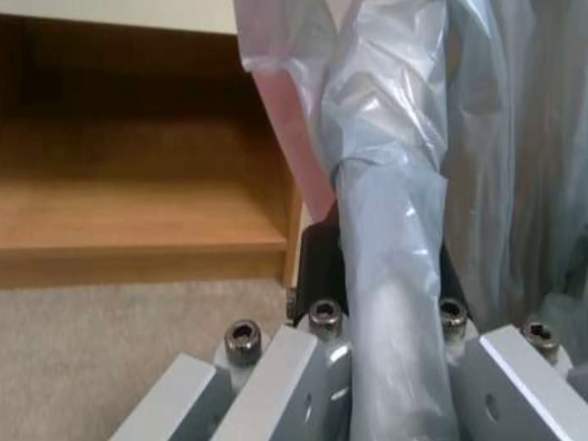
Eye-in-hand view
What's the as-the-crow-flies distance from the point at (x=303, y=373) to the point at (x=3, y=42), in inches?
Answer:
Straight line: 25.9 in.
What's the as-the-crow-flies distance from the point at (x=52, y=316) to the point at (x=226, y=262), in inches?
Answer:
Straight line: 8.1 in.
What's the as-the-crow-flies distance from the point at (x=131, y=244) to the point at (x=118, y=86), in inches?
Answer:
Straight line: 10.0 in.
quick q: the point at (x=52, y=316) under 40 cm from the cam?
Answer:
no
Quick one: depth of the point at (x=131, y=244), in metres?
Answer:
Roughly 0.495 m from the viewpoint.
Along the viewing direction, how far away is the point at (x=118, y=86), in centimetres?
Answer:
Depth: 65.6 cm.
